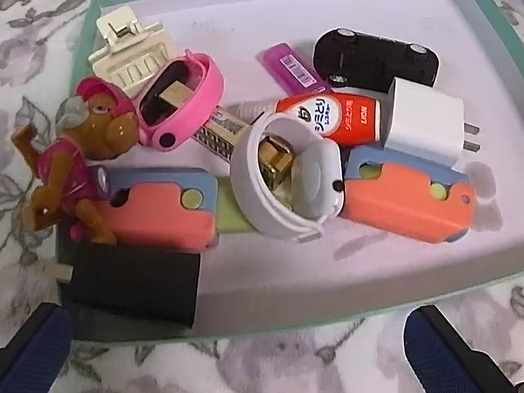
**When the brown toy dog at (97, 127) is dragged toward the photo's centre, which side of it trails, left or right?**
left

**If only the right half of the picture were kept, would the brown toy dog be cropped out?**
yes

